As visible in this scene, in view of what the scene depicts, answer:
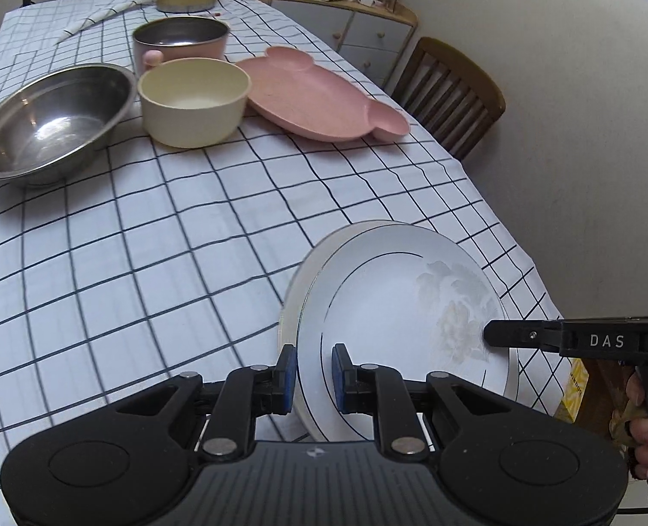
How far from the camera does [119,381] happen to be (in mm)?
161

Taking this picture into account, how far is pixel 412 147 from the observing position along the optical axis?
0.395m

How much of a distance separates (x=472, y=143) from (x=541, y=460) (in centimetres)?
97.6

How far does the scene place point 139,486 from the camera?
0.131ft

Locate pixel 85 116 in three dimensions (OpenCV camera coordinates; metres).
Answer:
(-0.260, -0.166, 0.253)

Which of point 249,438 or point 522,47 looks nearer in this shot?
point 249,438

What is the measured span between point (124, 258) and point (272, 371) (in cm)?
16.5

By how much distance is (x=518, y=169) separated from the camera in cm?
85.2

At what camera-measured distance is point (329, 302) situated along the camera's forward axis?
168mm

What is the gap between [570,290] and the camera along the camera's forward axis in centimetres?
81.2

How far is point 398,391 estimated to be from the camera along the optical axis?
0.273 feet

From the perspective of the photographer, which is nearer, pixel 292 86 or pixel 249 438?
pixel 249 438

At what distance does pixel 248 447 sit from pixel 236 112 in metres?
0.280

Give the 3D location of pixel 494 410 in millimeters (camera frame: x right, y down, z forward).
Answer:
(46, 39, 71)

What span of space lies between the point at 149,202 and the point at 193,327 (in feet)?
0.377

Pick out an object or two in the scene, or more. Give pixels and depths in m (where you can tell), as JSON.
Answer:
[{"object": "steel bowl", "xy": [52, 117]}, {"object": "pink bear-shaped plate", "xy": [318, 96], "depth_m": 0.378}, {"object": "checked tablecloth", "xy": [168, 255], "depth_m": 0.215}, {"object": "cream bowl", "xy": [193, 101], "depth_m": 0.302}, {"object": "wooden chair", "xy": [451, 91], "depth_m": 0.911}]

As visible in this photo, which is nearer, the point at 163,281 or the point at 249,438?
the point at 249,438

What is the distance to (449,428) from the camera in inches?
2.67
